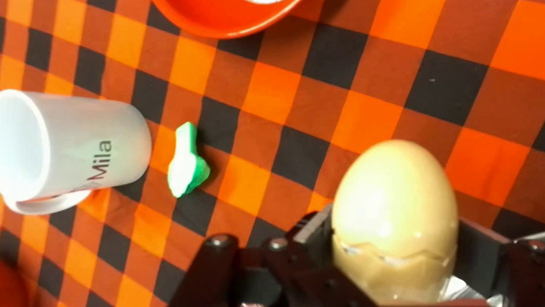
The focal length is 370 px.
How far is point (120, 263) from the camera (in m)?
0.39
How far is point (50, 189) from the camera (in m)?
0.29
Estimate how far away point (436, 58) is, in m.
0.25
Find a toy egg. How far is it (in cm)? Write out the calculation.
Location: (393, 205)
Edges: (331, 222), (457, 220)
Apparent span = √((457 − 331)² + (222 − 220)²) = 126 px
True span ≈ 4.8 cm
Distance from the camera = focal length × true span / apparent span = 370 × 4.8 / 126 = 14.1 cm
